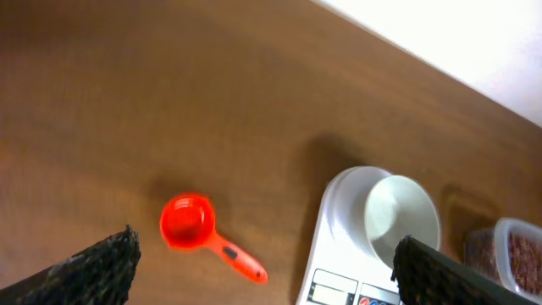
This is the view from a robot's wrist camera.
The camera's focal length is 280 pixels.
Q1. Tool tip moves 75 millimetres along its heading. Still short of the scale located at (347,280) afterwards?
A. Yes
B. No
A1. A

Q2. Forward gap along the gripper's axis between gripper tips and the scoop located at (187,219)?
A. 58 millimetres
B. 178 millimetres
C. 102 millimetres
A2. B

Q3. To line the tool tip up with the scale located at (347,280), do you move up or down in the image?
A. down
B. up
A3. A

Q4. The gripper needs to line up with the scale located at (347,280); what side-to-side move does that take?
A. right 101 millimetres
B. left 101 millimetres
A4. A

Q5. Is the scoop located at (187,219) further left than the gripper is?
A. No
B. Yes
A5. B

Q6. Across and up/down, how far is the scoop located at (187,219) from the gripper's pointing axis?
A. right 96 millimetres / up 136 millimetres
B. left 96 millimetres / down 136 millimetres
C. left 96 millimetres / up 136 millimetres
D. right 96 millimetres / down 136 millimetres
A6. B

